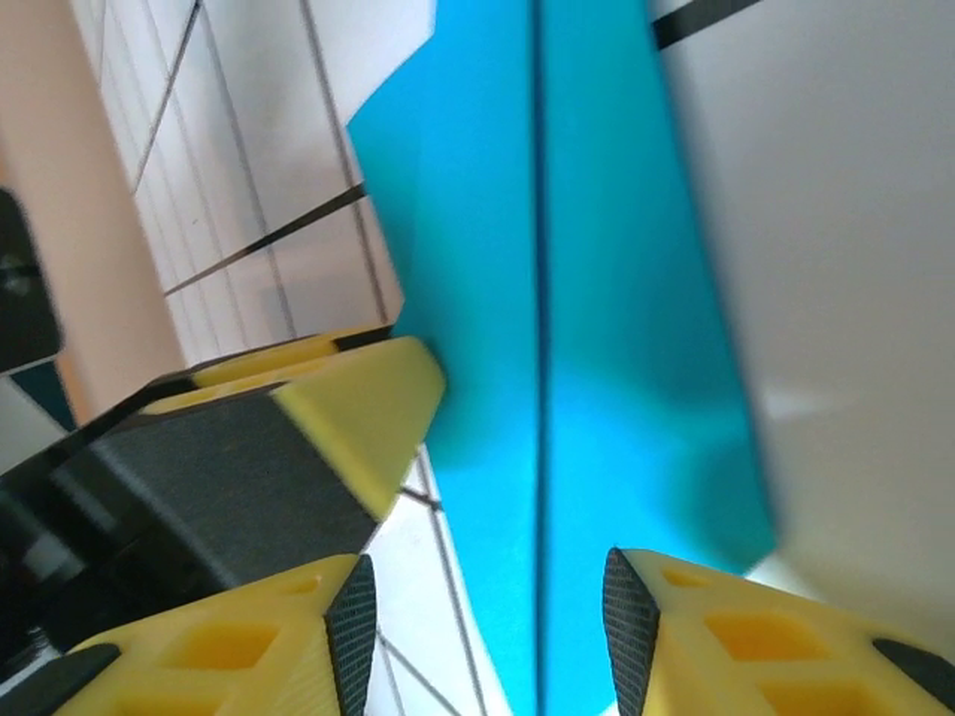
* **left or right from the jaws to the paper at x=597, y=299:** right
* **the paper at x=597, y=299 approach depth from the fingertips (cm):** 3.0
